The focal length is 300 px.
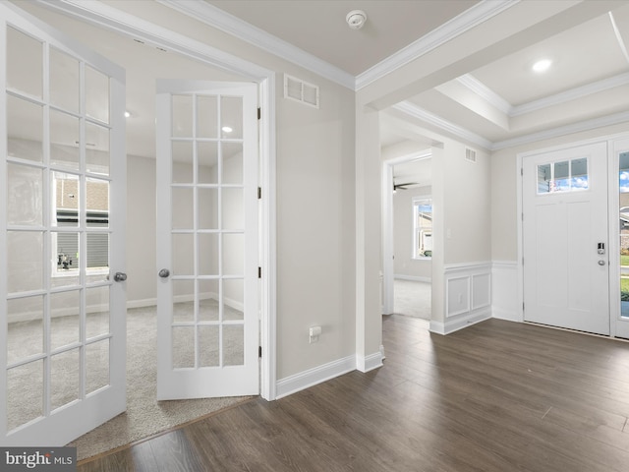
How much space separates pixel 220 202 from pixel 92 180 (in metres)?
0.79

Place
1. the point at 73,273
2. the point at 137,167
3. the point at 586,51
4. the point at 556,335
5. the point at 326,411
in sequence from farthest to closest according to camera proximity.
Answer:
the point at 137,167 → the point at 556,335 → the point at 586,51 → the point at 326,411 → the point at 73,273

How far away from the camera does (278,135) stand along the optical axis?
2.31m

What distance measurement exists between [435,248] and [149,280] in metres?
4.76

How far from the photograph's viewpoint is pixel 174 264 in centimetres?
220

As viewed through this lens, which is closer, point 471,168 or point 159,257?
point 159,257

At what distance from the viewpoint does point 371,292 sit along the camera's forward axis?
9.23 feet

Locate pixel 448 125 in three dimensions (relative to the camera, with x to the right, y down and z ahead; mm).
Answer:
(1685, -1389, 3766)

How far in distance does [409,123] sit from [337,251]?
1847 millimetres

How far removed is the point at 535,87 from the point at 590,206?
165 cm

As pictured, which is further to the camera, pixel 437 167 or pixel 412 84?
pixel 437 167

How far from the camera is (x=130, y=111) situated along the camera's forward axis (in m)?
3.69

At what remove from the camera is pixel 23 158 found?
5.12ft

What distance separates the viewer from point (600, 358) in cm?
302

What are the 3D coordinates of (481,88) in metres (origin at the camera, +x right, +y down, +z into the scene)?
(1.93, -1.71, 3.46)

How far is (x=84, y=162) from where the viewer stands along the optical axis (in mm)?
1820

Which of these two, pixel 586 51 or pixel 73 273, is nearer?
pixel 73 273

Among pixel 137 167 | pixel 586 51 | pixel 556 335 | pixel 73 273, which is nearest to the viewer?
pixel 73 273

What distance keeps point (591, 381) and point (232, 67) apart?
383 centimetres

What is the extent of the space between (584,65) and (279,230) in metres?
3.47

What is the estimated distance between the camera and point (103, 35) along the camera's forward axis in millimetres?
2213

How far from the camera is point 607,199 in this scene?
363 cm

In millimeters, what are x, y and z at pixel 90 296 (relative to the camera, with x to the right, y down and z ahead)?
(-1385, 375, 1857)
